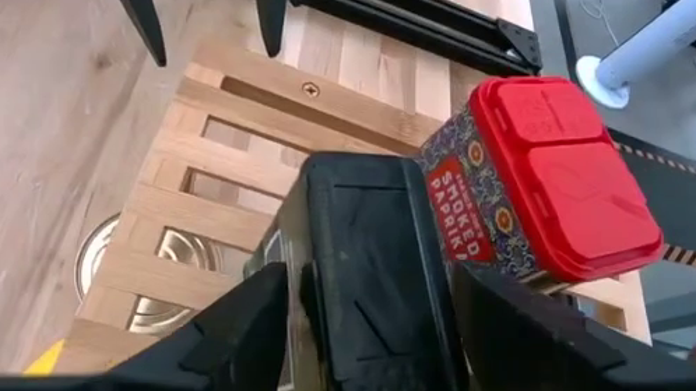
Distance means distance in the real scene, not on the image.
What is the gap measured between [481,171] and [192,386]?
11.1 cm

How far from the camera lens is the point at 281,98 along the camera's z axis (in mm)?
196

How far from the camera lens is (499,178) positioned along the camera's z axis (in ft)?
0.438

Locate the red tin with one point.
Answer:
(538,187)

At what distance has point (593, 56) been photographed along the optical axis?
2330 millimetres

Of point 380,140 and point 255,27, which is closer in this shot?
point 380,140

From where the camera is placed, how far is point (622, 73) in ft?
6.969

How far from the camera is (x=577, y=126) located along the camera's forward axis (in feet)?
0.469

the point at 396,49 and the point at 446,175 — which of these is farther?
the point at 396,49

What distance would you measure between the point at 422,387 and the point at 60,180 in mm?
316

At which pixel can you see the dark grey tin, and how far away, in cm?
(369,279), 9.7 cm

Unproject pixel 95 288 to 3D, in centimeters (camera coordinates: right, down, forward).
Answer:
(-7.8, 2.9, 13.5)

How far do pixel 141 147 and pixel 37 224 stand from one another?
0.303ft

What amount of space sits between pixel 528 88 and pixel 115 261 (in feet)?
0.465

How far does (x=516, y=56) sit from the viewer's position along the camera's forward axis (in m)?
0.578

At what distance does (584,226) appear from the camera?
123 mm

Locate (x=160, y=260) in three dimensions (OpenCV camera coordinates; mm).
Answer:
(-62, 21, 146)

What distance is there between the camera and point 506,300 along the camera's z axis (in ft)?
0.271

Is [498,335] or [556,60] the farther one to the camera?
[556,60]
